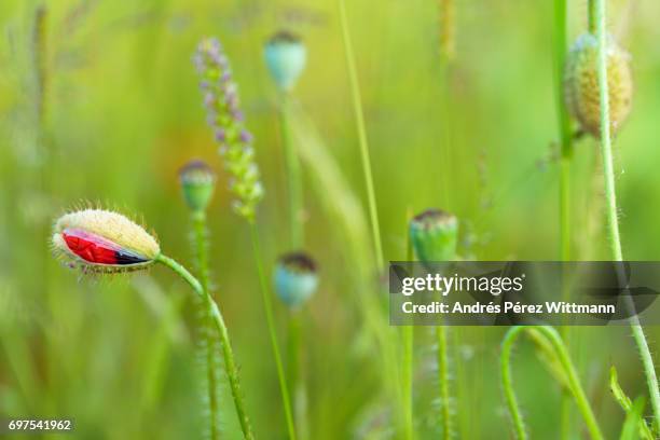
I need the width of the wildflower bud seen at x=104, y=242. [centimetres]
1.2 cm
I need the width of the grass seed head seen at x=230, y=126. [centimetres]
0.6 cm
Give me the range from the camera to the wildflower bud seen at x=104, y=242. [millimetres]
263 mm
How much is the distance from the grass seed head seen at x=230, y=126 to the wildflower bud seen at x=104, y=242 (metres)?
0.040 m
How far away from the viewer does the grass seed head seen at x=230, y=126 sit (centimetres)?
28.5 cm
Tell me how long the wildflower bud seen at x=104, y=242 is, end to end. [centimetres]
2.1 cm
